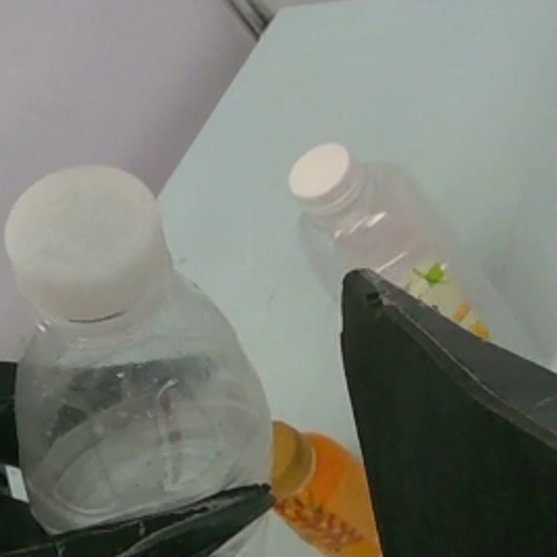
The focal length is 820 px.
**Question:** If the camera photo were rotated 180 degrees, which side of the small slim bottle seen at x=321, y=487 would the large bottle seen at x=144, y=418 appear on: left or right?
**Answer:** Right

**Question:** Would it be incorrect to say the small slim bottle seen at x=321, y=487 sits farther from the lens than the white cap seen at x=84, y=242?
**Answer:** No

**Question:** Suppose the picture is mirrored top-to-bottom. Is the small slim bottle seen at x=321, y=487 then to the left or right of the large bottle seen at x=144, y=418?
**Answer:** Right

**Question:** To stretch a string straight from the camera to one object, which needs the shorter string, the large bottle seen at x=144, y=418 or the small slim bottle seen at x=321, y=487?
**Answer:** The large bottle

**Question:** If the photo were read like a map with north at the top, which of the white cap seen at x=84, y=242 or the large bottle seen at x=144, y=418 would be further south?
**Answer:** The large bottle

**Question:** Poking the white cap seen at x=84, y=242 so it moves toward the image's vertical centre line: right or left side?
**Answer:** Left

